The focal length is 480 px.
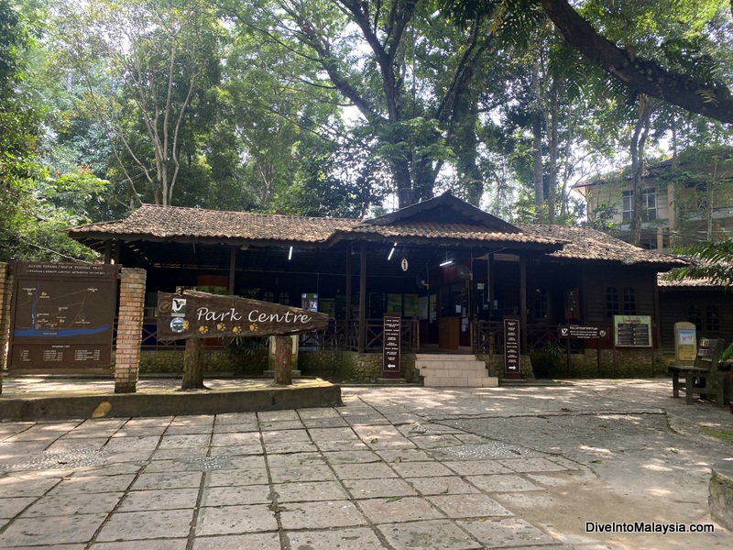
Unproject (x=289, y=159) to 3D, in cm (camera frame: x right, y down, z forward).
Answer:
(-456, -683, 2845)

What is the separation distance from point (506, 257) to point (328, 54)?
573 inches

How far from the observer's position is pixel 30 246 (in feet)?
48.2

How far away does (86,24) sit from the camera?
64.3ft

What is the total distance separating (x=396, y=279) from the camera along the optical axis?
1620 cm

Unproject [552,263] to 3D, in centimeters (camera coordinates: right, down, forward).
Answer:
(582, -36, 1516)

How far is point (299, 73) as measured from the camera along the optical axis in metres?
24.7

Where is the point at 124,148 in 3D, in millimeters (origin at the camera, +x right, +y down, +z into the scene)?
(-11770, -6119, 23453)

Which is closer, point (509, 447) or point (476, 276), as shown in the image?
point (509, 447)

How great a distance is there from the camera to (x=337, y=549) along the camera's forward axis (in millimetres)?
2852

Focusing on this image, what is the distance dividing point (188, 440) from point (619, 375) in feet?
41.6

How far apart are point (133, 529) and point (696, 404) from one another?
30.5 ft

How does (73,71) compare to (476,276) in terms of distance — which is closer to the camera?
(476,276)

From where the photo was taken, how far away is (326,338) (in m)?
12.7

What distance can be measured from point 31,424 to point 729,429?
9.28m

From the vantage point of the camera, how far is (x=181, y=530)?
10.2 ft

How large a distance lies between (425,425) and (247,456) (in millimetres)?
2562

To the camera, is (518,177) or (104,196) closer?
(104,196)

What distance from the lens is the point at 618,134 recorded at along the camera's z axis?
26516mm

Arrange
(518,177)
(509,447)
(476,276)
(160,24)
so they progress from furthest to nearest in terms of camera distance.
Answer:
(518,177), (160,24), (476,276), (509,447)

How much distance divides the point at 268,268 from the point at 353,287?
111 inches

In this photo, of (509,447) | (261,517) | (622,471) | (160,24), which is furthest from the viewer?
(160,24)

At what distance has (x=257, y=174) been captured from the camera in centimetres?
2956
